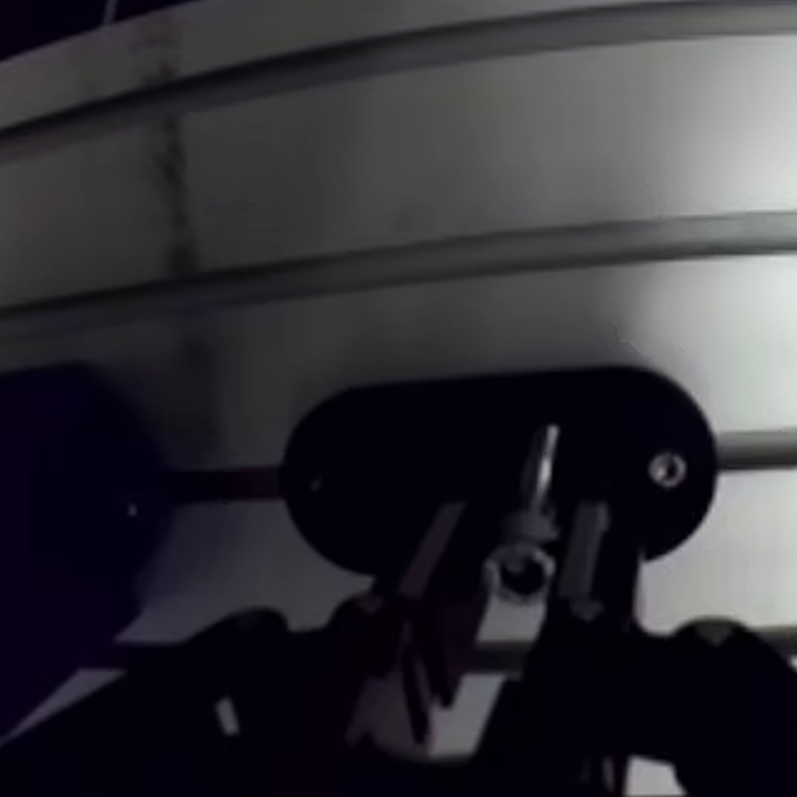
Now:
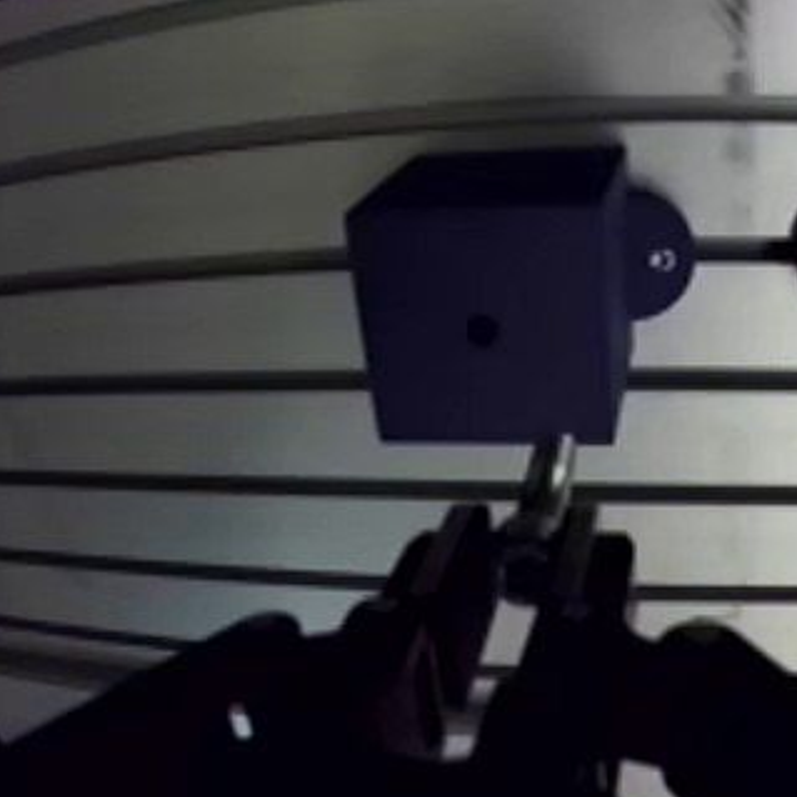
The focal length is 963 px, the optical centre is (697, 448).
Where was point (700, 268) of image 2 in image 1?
[182, 513]
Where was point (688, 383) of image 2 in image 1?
hidden
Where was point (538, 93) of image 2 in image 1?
[1, 303]
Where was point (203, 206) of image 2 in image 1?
out of view
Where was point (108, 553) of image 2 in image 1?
out of view
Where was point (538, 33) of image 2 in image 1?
out of view
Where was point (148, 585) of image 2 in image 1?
out of view
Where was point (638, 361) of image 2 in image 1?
[153, 635]
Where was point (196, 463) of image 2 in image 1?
out of view
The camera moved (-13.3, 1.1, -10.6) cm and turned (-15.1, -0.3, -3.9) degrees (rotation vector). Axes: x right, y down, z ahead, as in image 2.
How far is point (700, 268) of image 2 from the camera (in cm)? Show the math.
Match in image 1: (182, 513)
Lens distortion: too large to triangulate
Depth ≈ 33.0 cm
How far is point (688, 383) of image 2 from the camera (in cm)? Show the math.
Match in image 1: hidden, so can't triangulate
Depth ≈ 35.7 cm
